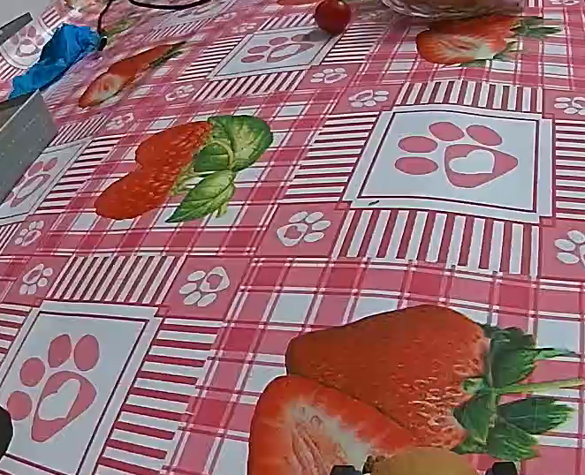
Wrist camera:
Between the surface at (474,11) and the surface at (26,465), the more distant from the lens is the surface at (474,11).
Out of the surface at (566,334) and the surface at (539,175), closest to the camera is the surface at (566,334).
Straight-line distance, the surface at (297,179) to the surface at (474,11): eighteen centimetres.
The range from the camera to the surface at (421,3) is thirty-one centimetres.
The image puts the surface at (422,441) at a depth of thirteen centimetres.
From where the picture was taken, the surface at (297,179) is about twenty-two centimetres away.
The surface at (566,334) lies at a distance from the surface at (26,465) of about eighteen centimetres.
A string stretched from the surface at (421,3) to the surface at (539,175) would measure seventeen centimetres.
